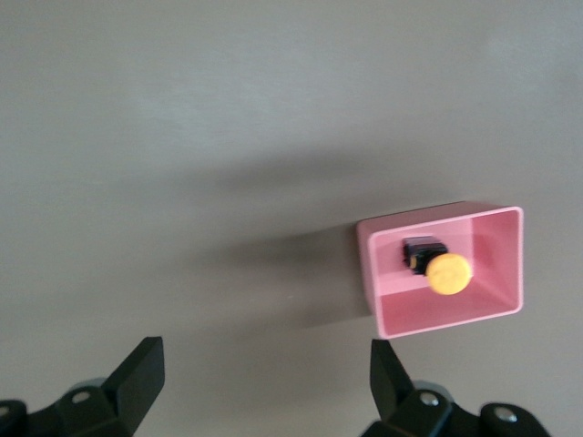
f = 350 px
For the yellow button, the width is 4.0cm.
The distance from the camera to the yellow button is 31.4cm.
